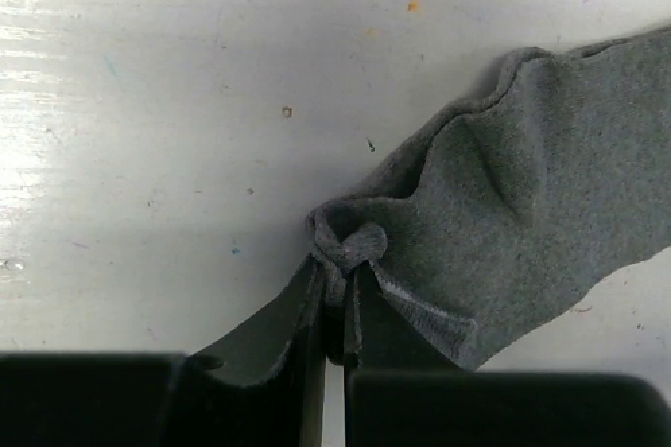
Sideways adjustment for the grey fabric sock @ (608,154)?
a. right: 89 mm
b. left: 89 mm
a. right: 89 mm
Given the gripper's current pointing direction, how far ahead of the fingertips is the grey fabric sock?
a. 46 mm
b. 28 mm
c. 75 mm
a. 46 mm
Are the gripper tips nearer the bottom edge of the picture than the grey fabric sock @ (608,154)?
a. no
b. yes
b. yes
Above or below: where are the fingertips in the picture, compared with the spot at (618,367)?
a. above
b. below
a. above
